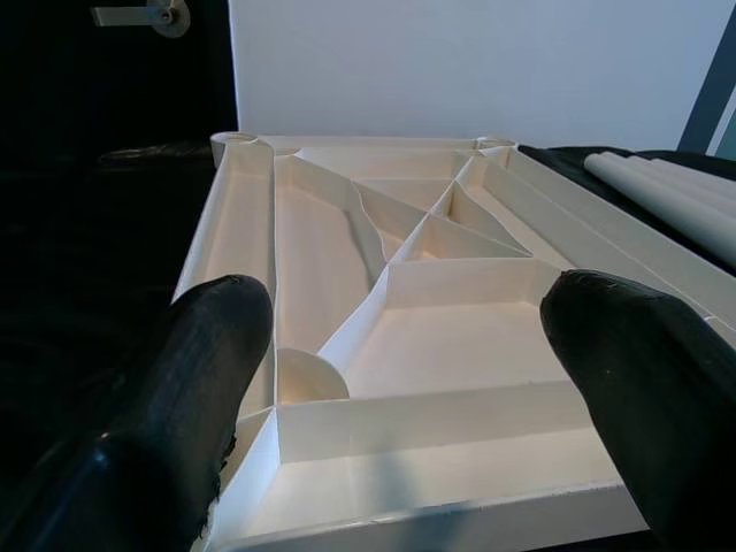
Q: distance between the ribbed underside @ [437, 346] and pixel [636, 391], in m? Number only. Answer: 0.194
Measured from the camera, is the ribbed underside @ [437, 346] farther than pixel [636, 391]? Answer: yes
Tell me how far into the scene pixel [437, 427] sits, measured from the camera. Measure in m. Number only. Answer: 0.194
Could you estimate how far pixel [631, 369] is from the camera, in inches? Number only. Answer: 2.9
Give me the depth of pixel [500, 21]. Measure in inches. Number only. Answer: 26.8
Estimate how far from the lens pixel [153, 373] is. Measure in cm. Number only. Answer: 6.1
